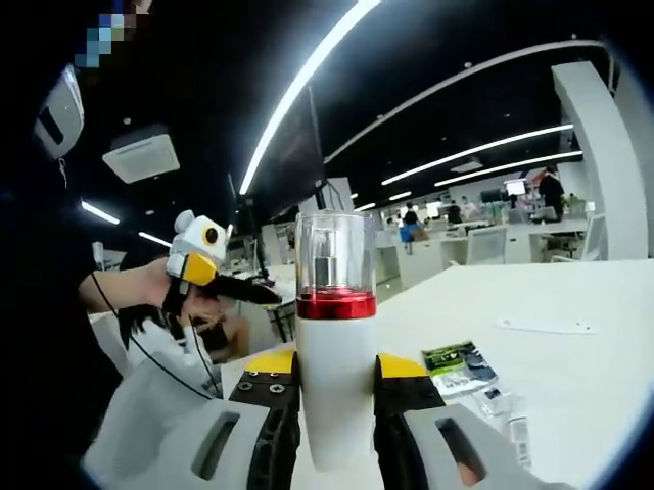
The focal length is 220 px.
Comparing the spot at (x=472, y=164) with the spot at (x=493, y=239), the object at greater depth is the spot at (x=472, y=164).
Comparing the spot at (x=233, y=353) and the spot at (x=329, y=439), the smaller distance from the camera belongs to the spot at (x=329, y=439).
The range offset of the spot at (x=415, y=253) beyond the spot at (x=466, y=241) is 0.61 m.
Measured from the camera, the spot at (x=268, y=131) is 2.22 m away.
